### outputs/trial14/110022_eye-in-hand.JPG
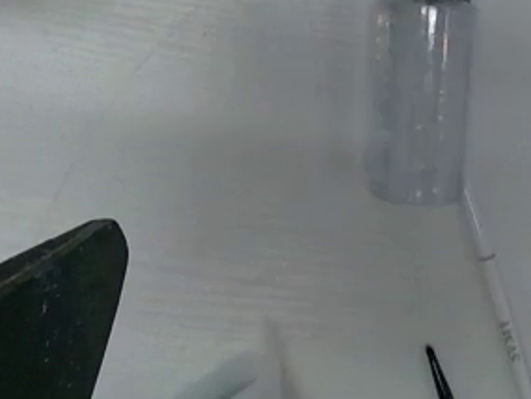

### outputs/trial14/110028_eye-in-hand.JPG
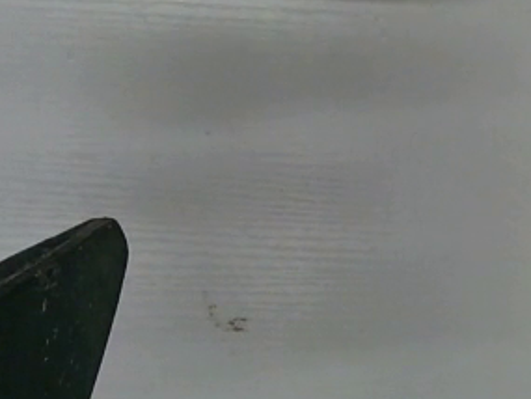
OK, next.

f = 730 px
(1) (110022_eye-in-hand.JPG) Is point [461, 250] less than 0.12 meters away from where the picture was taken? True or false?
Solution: False
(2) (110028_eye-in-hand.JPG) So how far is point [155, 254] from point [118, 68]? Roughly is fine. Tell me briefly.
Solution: 0.07 meters
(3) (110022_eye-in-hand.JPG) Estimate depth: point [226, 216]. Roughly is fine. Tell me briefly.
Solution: Maybe 0.28 meters.
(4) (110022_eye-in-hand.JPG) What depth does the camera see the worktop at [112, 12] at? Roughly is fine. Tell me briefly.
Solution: Somewhere near 0.26 meters.
